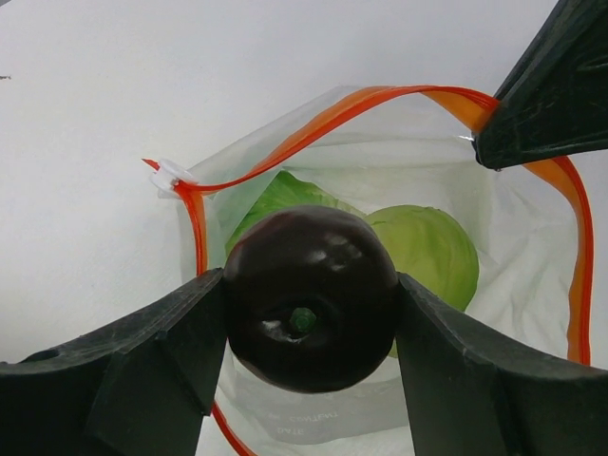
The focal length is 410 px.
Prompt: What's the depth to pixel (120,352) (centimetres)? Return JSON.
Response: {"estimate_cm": 8}

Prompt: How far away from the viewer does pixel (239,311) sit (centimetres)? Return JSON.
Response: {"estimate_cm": 13}

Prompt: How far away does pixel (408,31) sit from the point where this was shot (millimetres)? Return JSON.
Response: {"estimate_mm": 486}

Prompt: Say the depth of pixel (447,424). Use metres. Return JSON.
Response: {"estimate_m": 0.08}

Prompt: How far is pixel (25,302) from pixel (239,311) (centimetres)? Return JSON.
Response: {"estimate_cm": 30}

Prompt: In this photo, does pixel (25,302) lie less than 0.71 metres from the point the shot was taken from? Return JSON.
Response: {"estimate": true}

